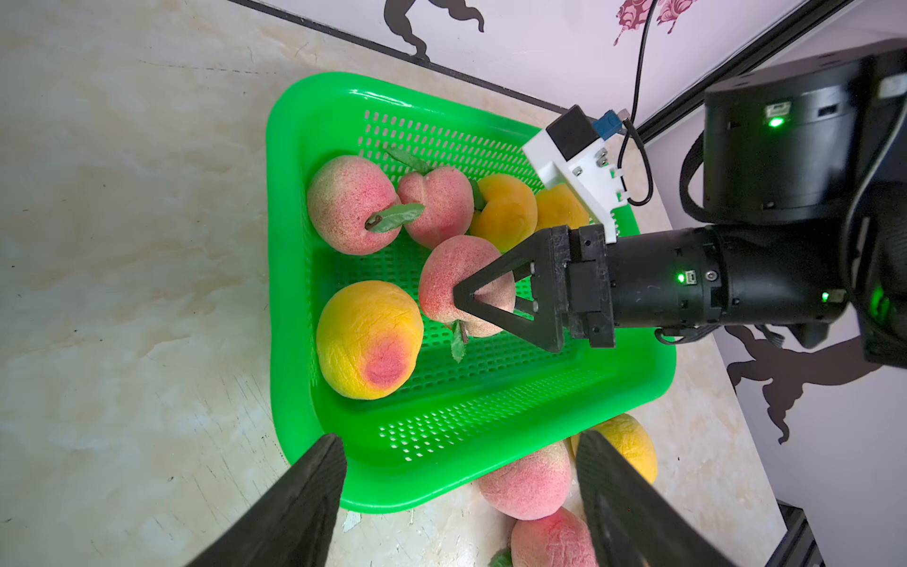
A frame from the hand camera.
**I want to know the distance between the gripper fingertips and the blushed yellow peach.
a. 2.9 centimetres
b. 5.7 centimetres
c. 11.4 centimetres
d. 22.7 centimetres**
c

